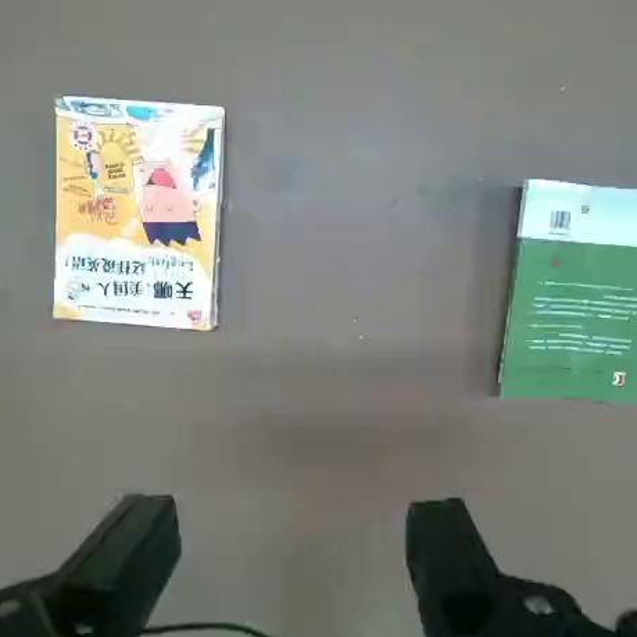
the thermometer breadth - Not in view
